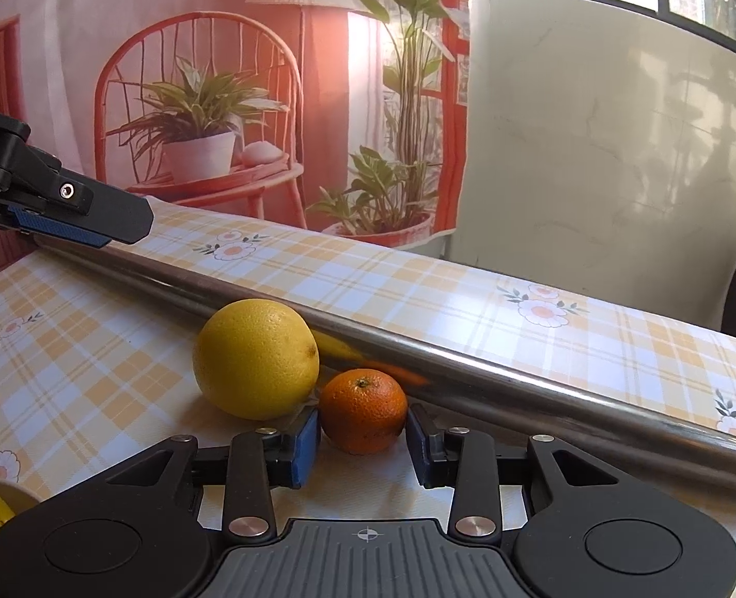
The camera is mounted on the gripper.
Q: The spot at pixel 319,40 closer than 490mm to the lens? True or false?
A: False.
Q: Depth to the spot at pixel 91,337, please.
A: Approximately 228mm.
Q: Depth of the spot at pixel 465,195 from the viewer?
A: Approximately 1203mm.
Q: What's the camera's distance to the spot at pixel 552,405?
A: Approximately 152mm.
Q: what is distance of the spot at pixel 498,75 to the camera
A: Approximately 980mm.
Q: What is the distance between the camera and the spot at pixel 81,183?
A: Approximately 85mm.
